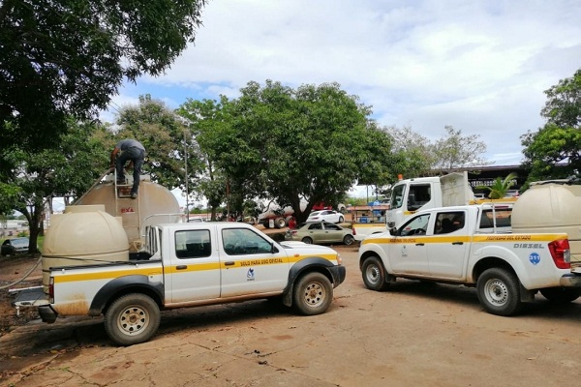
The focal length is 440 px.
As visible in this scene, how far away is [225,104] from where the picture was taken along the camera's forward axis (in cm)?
3494

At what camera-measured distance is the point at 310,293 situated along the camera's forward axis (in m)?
7.69

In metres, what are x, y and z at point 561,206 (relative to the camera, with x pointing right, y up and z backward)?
(4.32, -0.21, -7.02)

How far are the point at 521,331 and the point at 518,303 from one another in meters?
0.68

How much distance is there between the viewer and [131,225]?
891 centimetres

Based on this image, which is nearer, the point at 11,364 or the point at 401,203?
the point at 11,364

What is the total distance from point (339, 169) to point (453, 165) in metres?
17.6

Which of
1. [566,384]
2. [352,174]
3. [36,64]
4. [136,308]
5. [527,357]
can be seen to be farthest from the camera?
[352,174]

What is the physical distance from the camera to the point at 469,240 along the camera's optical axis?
7.79 metres

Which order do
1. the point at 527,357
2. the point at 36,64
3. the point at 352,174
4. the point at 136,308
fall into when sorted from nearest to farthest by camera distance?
the point at 527,357 < the point at 136,308 < the point at 36,64 < the point at 352,174

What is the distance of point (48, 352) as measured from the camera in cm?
637

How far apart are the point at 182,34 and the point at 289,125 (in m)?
12.4

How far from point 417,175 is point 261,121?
961 cm

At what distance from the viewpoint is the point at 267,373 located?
4965 mm

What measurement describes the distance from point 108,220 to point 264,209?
65.4ft

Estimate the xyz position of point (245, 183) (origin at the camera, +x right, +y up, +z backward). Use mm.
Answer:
(-2416, 546, -23594)

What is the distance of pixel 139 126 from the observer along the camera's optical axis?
114ft

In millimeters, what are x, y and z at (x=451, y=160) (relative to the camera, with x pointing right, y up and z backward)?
(12583, 2607, -34312)

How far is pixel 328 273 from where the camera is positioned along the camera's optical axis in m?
7.84

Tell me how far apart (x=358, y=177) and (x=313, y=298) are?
47.9ft

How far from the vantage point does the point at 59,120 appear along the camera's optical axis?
9586 millimetres

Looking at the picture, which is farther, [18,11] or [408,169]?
[408,169]

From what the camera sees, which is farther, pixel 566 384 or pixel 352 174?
pixel 352 174
